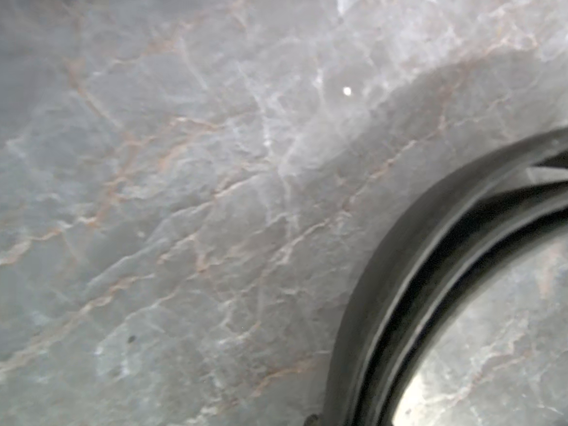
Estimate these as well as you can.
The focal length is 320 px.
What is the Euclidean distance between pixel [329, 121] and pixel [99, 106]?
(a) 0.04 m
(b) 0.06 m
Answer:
b
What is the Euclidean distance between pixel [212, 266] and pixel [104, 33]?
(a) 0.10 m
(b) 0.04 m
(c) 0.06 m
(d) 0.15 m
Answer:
c
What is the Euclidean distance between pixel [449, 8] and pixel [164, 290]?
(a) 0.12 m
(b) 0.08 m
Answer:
a
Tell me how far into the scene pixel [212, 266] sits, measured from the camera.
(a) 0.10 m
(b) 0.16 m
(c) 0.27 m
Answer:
a
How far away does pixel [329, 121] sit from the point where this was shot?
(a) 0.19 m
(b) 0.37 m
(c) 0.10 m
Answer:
c
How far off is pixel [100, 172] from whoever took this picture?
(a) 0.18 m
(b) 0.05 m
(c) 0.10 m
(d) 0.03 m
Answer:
c
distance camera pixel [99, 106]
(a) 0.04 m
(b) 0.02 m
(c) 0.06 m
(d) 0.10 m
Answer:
d
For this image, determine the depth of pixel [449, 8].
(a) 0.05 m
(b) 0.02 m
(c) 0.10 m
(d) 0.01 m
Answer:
c
